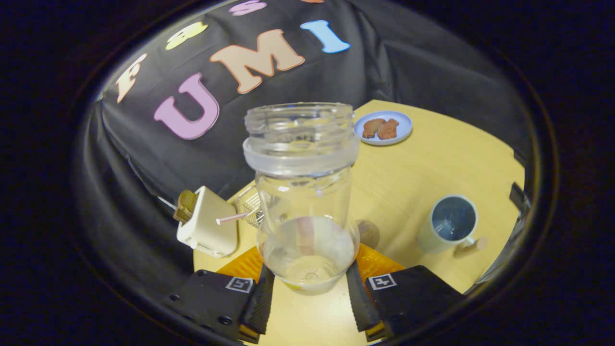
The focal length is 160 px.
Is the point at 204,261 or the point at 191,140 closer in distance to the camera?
the point at 204,261

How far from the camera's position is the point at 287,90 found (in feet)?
1.905

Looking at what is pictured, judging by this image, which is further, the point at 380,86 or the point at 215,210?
the point at 380,86

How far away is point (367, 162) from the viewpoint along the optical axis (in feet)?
1.298

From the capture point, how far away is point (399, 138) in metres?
0.371

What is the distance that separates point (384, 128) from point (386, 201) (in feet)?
0.901

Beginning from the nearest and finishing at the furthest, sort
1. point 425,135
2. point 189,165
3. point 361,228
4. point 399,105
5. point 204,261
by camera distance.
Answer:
point 361,228
point 425,135
point 204,261
point 399,105
point 189,165

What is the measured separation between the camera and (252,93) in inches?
21.03

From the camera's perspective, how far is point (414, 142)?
14.35 inches

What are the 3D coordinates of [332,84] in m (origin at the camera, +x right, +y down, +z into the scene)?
(0.098, -0.521, 0.625)

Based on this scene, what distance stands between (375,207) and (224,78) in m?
0.752

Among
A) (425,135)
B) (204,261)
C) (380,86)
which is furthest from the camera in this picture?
(380,86)

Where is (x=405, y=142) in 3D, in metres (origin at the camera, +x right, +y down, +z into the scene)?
(0.263, -0.119, 0.379)

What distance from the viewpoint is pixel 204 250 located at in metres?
0.318

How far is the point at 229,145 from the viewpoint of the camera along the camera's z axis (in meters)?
0.622

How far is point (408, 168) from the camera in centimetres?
32.4

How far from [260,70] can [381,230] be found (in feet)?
2.486

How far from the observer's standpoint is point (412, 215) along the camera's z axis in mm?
250

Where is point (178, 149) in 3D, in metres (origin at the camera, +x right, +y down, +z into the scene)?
(-0.613, -0.155, 0.515)

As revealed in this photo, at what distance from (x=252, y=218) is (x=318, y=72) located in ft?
2.408

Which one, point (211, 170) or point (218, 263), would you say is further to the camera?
point (211, 170)

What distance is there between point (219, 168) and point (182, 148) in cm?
22.5

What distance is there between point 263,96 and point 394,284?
73.1 cm
